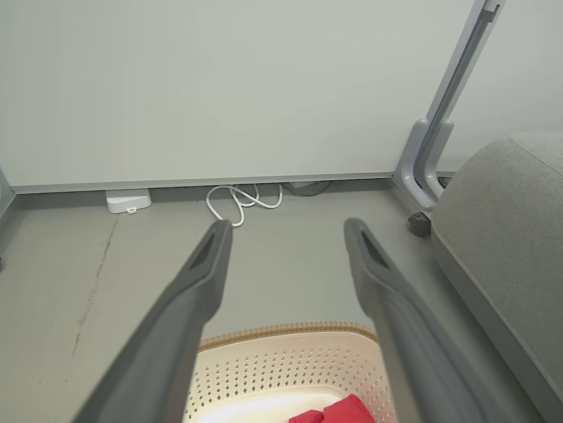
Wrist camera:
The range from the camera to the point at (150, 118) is 58.8 cm.
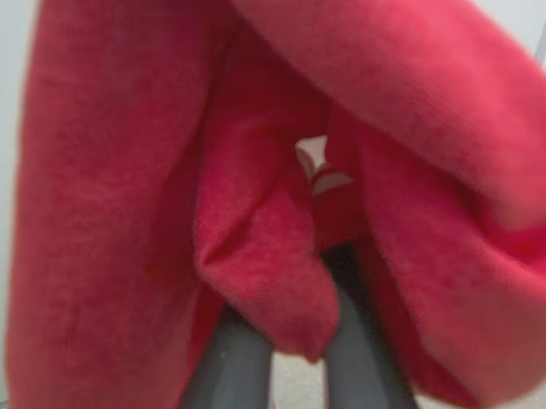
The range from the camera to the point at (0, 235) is 52.8 cm.
